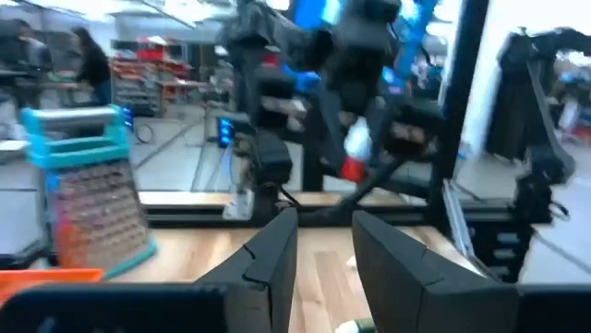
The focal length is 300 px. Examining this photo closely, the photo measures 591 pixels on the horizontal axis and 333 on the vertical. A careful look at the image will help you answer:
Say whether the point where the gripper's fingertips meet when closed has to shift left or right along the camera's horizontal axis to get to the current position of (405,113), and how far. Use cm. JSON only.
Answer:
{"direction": "right", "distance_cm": 10.0}

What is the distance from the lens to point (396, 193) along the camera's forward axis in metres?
0.78

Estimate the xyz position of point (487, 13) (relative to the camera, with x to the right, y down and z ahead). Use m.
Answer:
(0.313, -0.258, 0.490)

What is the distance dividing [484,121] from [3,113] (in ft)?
18.89

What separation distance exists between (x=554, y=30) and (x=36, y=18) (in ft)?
16.10

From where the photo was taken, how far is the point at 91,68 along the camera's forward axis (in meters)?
3.87

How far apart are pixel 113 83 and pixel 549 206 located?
15.888ft

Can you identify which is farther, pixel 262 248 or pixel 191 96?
pixel 191 96

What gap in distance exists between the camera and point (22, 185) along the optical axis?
8.907ft

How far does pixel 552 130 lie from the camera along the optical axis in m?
0.62

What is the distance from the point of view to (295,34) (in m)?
0.40

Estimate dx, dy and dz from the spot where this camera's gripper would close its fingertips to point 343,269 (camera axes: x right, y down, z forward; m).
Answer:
(0.065, 0.144, 0.379)

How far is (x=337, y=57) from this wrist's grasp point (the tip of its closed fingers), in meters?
0.23

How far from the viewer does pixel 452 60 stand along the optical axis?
1.710 feet

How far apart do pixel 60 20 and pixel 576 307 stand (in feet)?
16.63

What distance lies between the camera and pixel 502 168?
3688 mm

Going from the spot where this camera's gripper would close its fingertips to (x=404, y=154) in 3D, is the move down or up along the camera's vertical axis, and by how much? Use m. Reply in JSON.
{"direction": "up", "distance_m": 0.036}

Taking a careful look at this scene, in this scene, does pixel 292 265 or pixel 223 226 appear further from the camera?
pixel 223 226

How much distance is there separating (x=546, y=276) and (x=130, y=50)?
17.060ft

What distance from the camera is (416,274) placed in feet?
0.20

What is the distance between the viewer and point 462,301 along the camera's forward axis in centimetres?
4.7

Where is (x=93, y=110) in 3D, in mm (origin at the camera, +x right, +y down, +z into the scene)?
(-292, -84, 423)

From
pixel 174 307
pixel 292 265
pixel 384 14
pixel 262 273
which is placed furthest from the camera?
pixel 384 14

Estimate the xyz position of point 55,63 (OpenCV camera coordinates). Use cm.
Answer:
(-301.2, -132.0, 367.9)

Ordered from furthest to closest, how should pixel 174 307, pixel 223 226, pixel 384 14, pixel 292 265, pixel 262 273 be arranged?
pixel 223 226 > pixel 384 14 > pixel 292 265 > pixel 262 273 > pixel 174 307

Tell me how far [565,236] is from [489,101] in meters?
1.97

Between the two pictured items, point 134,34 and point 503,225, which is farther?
point 134,34
